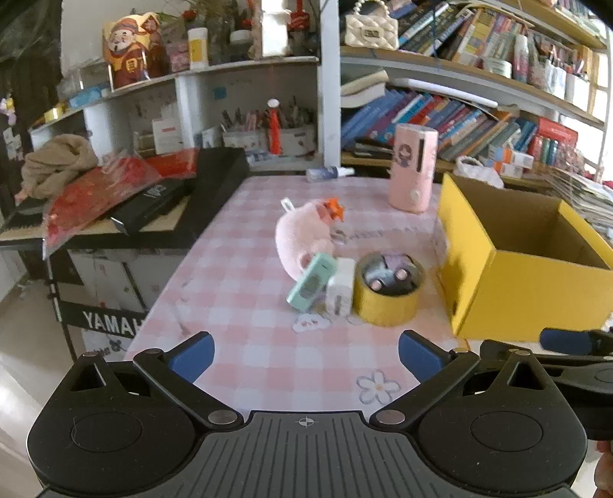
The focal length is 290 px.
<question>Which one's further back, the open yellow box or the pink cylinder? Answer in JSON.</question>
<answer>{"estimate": "pink cylinder"}</answer>
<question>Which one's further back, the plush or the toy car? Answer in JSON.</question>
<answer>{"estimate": "plush"}</answer>
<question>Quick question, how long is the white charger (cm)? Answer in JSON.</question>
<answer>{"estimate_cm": 6.6}</answer>
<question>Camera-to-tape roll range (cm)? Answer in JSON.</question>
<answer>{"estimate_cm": 27.9}</answer>
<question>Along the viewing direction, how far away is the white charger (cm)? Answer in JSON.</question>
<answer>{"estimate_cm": 29.3}</answer>
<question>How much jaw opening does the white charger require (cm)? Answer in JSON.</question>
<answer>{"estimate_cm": 2.9}</answer>
